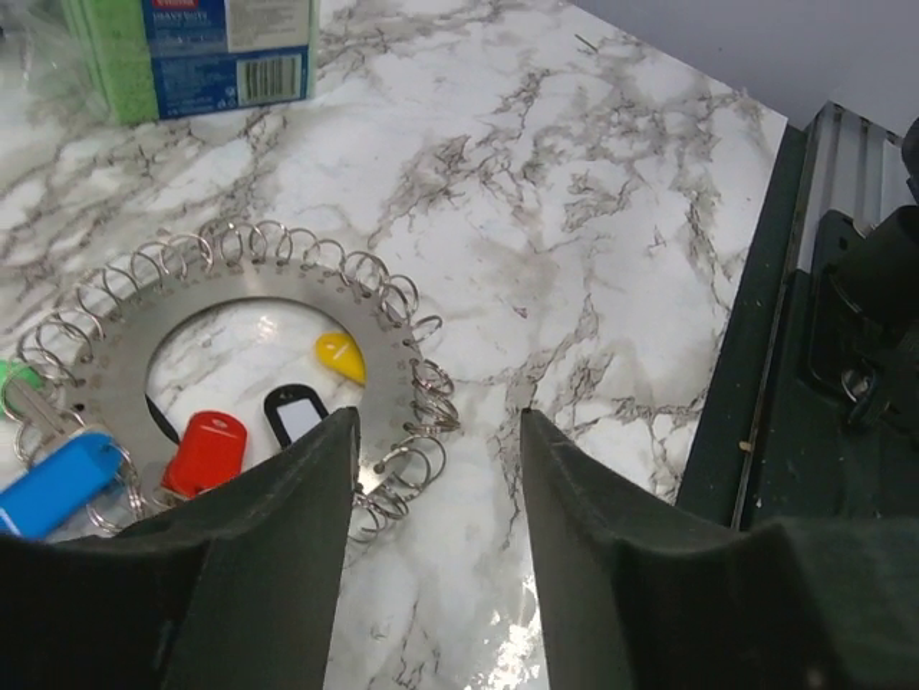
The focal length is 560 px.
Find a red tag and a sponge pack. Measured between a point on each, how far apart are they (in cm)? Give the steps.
Red tag: at (211, 449), depth ≈ 20.3 cm
Sponge pack: at (161, 58), depth ≈ 28.9 cm
Gap across the image ≈ 19.9 cm
Depth gap = 28.9 - 20.3 = 8.6 cm
Straight-line distance = √(gap across the image² + depth gap²) = √(19.9² + 8.6²) = 21.7 cm
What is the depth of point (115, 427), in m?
0.206
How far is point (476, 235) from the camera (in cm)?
32.9
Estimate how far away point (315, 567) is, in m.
0.102
